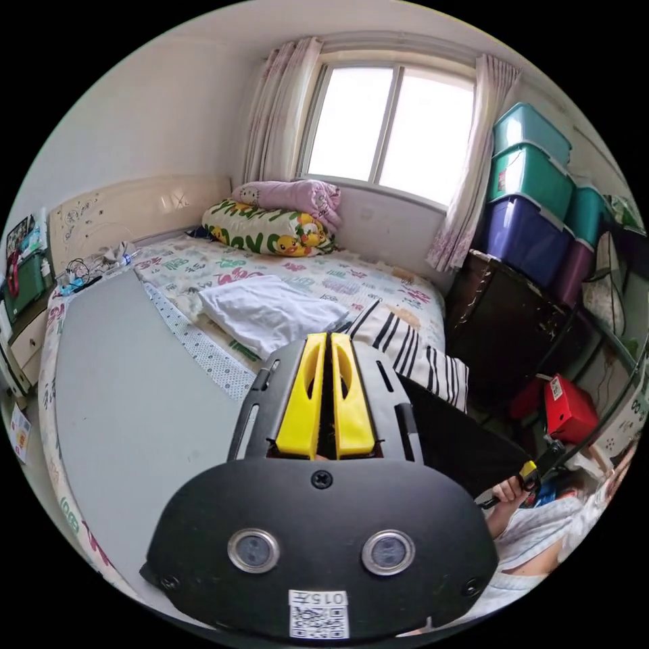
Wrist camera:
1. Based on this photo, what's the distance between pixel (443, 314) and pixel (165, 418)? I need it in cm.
142.8
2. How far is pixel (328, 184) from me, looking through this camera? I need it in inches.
48.5
